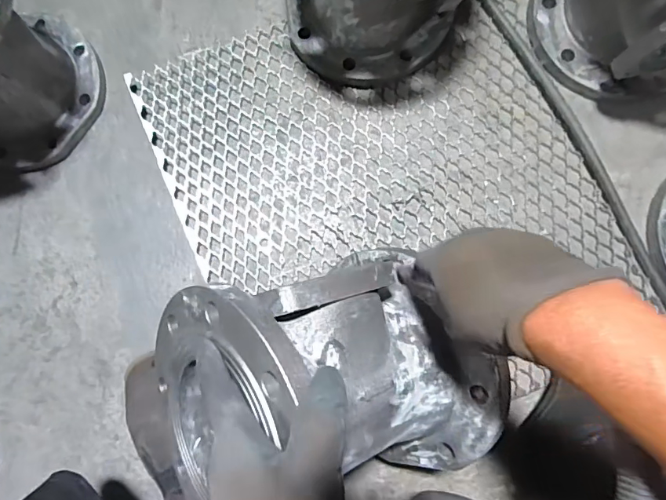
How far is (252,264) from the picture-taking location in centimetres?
63.2

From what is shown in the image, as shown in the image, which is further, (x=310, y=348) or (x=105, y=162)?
(x=105, y=162)

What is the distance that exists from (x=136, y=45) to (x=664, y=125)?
0.768m

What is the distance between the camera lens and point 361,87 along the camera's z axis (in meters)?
0.673

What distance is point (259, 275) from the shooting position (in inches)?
24.84

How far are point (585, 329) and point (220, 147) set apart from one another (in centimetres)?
52.1

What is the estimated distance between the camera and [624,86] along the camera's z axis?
0.690 metres

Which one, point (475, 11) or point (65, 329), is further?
point (475, 11)

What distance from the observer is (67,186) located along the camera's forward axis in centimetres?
62.4

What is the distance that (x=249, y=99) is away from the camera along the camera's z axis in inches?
25.90

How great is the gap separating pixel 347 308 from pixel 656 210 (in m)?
0.506

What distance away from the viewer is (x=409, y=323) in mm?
459

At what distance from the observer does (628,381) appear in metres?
0.253

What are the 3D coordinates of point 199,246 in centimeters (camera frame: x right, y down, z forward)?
(-19.4, -0.5, 62.3)

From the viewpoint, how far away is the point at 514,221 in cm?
66.7

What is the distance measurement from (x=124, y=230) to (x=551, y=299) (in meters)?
0.559

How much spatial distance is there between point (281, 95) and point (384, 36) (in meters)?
0.166

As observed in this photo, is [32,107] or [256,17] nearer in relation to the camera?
[32,107]

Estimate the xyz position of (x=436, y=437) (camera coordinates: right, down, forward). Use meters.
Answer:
(0.101, 0.193, 0.494)

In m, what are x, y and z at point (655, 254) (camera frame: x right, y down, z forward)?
(0.410, 0.004, 0.663)

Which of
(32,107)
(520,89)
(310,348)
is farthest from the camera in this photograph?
(520,89)

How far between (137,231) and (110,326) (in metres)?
0.146

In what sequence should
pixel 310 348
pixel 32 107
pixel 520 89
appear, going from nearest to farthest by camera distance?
1. pixel 310 348
2. pixel 32 107
3. pixel 520 89
